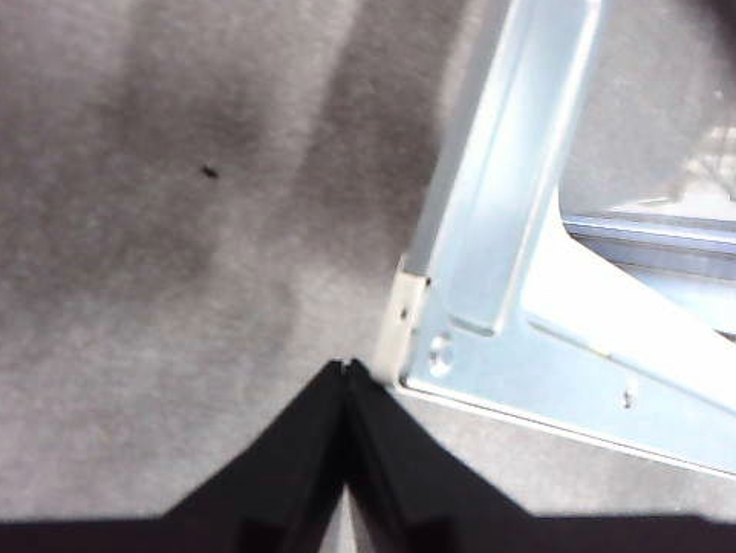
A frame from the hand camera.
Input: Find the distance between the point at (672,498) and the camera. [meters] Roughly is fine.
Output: Approximately 0.34 meters
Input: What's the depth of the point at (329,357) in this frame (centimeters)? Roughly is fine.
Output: Approximately 17 centimeters
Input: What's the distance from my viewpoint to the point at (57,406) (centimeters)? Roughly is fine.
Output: Approximately 13 centimeters
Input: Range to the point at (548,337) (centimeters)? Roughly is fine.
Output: Approximately 15 centimeters
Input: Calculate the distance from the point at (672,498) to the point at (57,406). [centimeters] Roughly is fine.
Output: Approximately 30 centimeters
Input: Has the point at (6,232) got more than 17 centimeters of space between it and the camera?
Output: No
